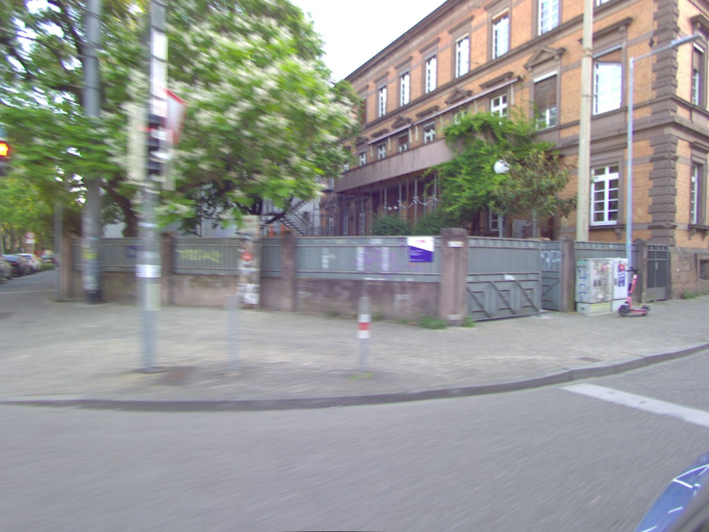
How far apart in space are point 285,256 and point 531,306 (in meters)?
5.97

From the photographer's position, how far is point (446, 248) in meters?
9.06

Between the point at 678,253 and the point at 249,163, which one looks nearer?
the point at 249,163

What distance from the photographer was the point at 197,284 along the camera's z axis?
11143 millimetres

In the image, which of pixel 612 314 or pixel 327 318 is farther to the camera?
pixel 612 314

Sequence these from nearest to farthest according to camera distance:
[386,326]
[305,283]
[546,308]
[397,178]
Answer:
[386,326], [305,283], [546,308], [397,178]

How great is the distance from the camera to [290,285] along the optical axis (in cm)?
1020

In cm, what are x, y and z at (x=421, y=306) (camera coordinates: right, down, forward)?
(140, 82, 935)

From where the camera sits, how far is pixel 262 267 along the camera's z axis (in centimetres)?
1060

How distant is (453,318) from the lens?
29.7 ft

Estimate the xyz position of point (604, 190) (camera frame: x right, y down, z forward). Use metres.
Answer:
(11.57, -3.38, 21.00)

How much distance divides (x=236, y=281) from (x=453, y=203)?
1119 cm

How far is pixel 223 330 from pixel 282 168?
4.59 meters

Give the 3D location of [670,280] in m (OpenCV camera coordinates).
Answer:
(10.74, 0.47, 15.52)

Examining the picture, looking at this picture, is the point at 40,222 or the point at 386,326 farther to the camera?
the point at 40,222

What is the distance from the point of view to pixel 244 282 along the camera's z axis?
10315 millimetres

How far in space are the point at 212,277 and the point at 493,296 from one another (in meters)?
6.76

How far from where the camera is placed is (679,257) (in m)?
15.8

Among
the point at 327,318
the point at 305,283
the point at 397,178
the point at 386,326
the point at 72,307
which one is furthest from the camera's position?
the point at 397,178

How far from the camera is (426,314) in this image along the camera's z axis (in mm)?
9223

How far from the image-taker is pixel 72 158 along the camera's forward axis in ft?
33.6

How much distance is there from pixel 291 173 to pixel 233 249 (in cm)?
239

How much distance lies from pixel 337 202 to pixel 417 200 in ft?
46.2
